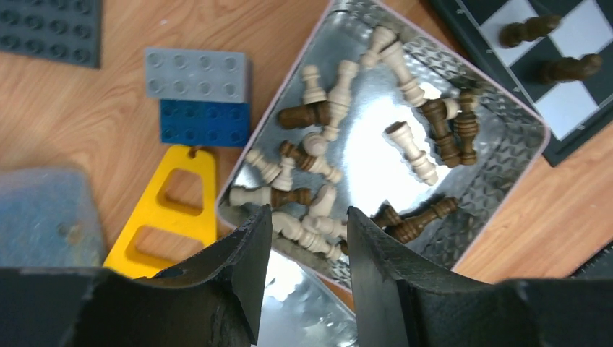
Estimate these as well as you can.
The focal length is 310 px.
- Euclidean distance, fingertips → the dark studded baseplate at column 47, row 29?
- I'd put it at 9.2 inches.
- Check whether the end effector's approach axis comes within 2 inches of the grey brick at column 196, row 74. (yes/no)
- no
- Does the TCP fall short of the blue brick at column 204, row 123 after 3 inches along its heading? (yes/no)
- yes
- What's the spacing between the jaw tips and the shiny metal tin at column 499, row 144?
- About 7.5 inches from the shiny metal tin at column 499, row 144.
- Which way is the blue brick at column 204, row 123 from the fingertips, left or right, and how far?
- Around 3.0 inches to the left.
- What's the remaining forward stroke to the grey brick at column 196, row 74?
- That'd be 3.8 inches.
